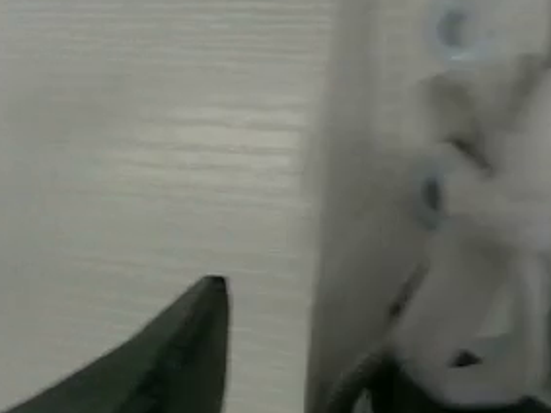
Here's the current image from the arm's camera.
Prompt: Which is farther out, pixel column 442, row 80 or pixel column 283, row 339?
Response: pixel column 283, row 339

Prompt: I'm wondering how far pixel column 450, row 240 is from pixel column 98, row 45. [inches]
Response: 4.2

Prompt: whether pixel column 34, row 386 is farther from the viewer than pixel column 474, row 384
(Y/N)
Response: Y

